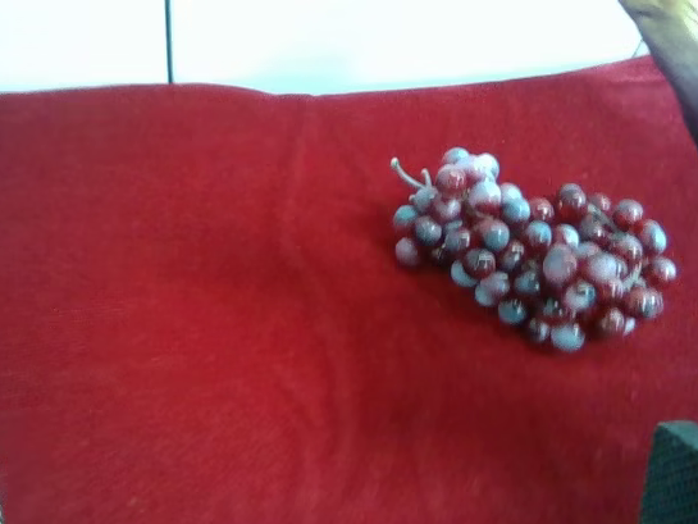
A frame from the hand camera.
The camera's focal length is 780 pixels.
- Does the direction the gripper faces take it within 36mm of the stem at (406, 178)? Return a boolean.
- False
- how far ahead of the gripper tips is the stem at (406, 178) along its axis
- Around 39.0cm
